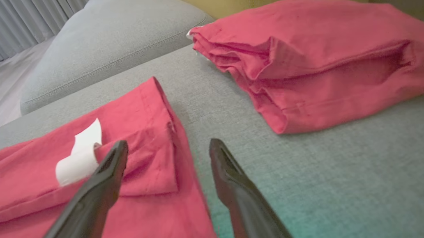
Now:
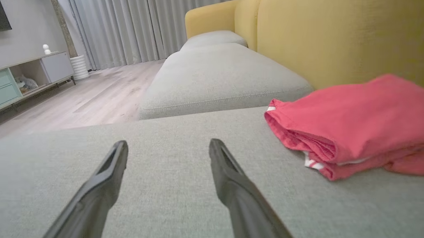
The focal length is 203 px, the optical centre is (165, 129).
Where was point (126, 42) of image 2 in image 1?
[26, 16]
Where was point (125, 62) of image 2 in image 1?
[35, 41]
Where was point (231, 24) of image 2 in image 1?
out of view
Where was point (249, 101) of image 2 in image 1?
[144, 56]
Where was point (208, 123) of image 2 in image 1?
[63, 111]
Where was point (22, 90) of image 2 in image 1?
out of view
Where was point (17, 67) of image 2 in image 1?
out of view
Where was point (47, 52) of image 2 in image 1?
out of view
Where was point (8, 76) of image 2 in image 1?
out of view
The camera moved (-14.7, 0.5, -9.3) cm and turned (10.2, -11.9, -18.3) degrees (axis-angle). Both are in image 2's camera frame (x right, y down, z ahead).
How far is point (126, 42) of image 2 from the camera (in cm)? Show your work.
Match in image 1: (26, 16)
Lens distortion: small
With the camera's turn undone = (26, 16) rotated by (-10.2, 11.9, 18.3) degrees = (118, 42)
Disparity in x = 118 - 126 = -8 px, too small to triangulate
Depth ≈ 361.7 cm
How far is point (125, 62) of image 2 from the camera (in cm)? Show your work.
Match in image 1: (35, 41)
Lens distortion: small
With the camera's turn undone = (35, 41) rotated by (-10.2, 11.9, 18.3) degrees = (117, 62)
Disparity in x = 117 - 125 = -8 px, too small to triangulate
Depth ≈ 378.7 cm
